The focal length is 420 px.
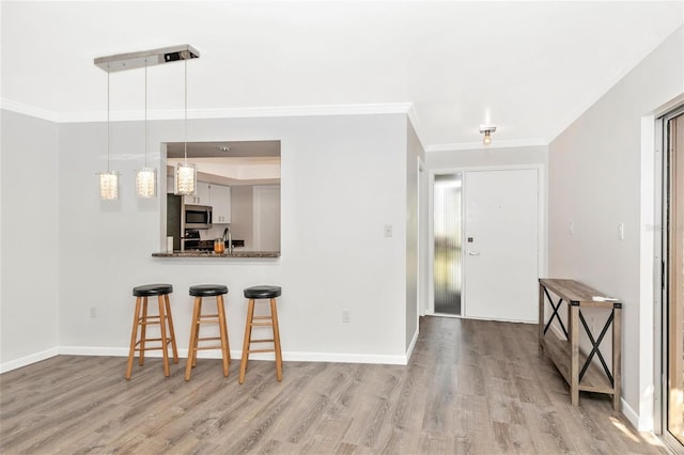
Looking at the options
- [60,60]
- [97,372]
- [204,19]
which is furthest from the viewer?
[97,372]

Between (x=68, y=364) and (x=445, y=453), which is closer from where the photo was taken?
(x=445, y=453)

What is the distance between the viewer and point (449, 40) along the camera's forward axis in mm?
2451

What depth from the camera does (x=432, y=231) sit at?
5.89 metres

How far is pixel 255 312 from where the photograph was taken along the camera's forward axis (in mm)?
4016

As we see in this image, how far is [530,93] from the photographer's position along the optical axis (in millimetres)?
3432

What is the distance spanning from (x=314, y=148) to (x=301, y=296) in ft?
4.60

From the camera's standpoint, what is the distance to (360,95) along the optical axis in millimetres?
3547

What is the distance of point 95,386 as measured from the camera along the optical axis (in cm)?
336

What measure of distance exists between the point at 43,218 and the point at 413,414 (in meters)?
3.84

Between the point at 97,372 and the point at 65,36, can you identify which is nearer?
the point at 65,36

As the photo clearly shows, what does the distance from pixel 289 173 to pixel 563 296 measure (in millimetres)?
2543

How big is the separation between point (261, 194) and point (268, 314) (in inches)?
187

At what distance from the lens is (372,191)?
3896 millimetres

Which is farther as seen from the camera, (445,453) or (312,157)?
(312,157)

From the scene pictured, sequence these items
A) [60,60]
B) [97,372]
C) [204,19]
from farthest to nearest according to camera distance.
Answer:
[97,372] > [60,60] > [204,19]

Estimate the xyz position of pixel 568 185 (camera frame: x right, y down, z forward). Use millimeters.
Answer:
(2335, -436, 4328)

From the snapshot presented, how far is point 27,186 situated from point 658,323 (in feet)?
16.8

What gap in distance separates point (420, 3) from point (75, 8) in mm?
1766

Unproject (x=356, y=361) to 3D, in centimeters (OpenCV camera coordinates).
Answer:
(13, 125, 390)

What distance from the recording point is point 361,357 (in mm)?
3904

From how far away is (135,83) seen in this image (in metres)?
3.30

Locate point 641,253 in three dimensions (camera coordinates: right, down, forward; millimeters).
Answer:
(1837, 160, 2566)
